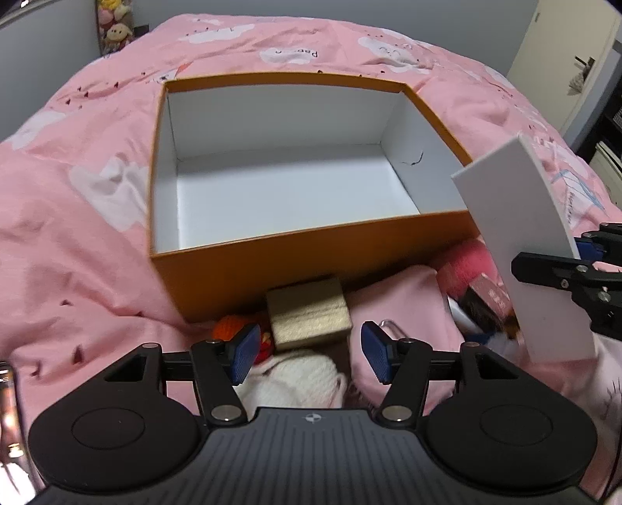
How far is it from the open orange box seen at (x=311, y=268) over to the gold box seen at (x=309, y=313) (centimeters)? about 3.4 cm
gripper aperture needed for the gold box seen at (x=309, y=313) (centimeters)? about 5.9 cm
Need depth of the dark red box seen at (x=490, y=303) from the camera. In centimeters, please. about 21.4 cm
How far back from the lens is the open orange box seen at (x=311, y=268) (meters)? about 0.206 m
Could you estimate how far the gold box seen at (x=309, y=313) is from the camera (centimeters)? about 21.2 cm
